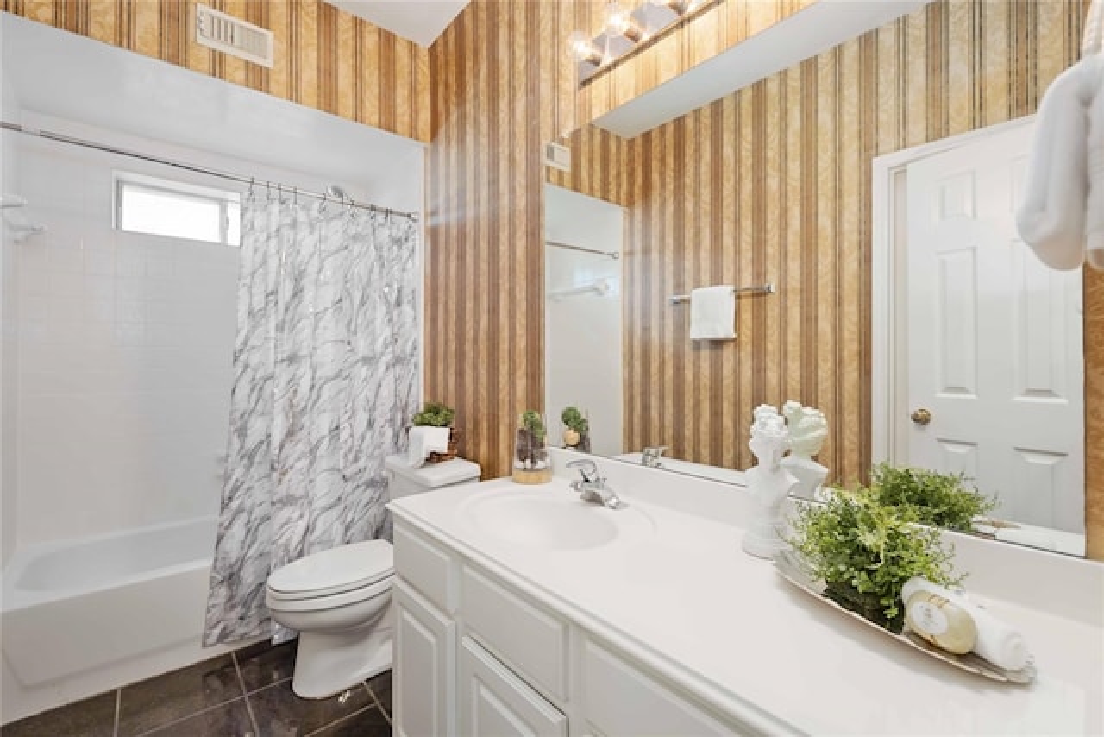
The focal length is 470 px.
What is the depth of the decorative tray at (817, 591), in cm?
57.4
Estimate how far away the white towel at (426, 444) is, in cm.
184.7
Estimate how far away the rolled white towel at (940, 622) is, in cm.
54.9
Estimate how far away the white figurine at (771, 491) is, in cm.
91.4
